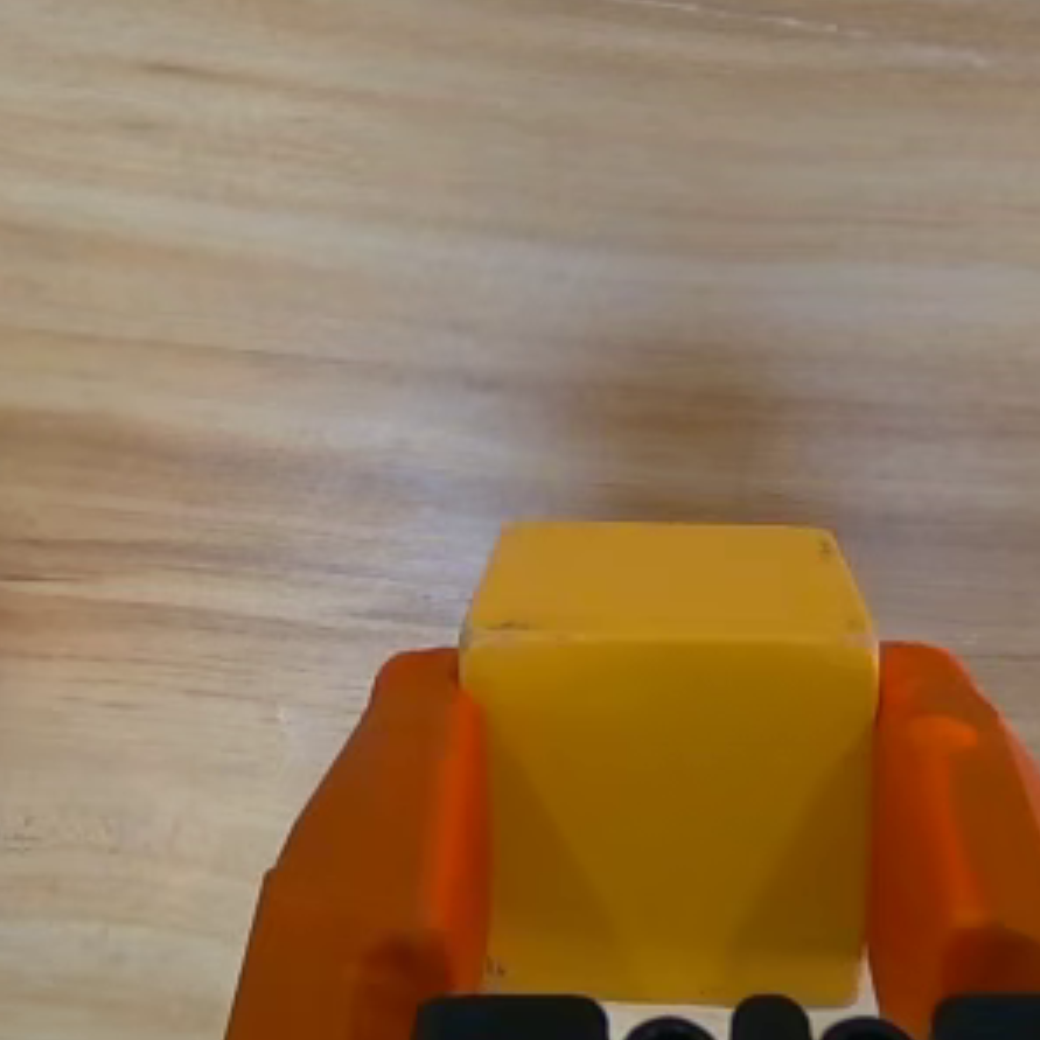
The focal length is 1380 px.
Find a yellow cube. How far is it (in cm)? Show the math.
Location: (670, 681)
Opposite edges: (493, 759), (871, 766)
Apparent size = √((871 − 493)² + (766 − 759)²) = 378 px
True size ≈ 3.7 cm
Distance from the camera = focal length × true size ÷ apparent size = 1380 × 3.7 ÷ 378 = 13.5 cm
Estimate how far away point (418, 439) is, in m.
0.23
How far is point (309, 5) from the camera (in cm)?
21.3
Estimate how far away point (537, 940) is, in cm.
14.4
